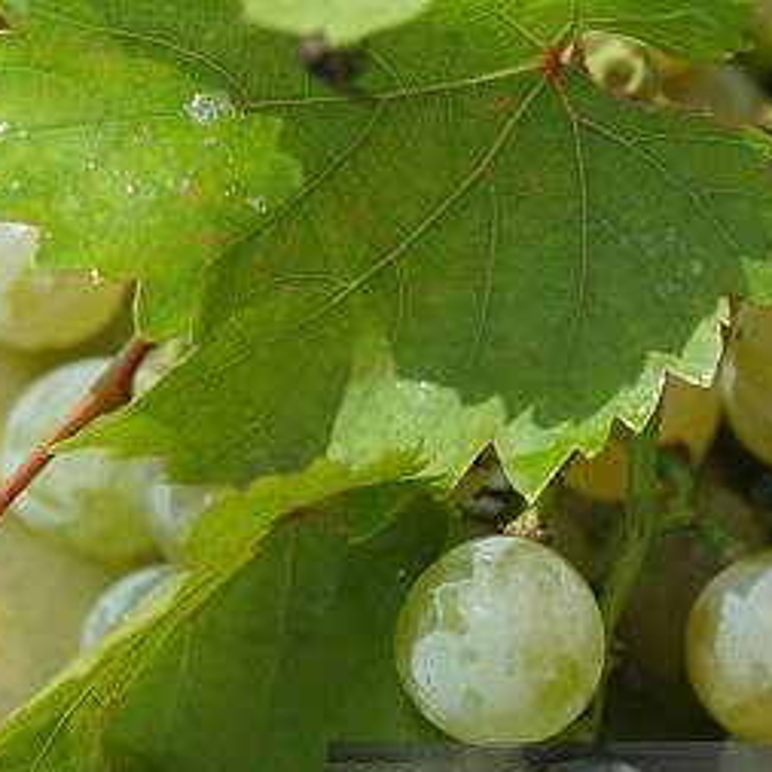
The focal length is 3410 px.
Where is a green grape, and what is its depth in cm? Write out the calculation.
Pixel: (501, 642)
Endpoints: (431, 721), (569, 566)
Size in the image = √((569 − 431)² + (721 − 566)²) = 208 px
Physical size ≈ 1.6 cm
Depth = focal length × physical size ÷ size in the image = 3410 × 1.6 ÷ 208 = 26.2 cm
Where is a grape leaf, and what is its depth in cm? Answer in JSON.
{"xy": [236, 666], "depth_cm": 27.4}
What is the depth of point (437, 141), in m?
0.259
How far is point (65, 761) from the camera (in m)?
0.263
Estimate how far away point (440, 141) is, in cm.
25.9
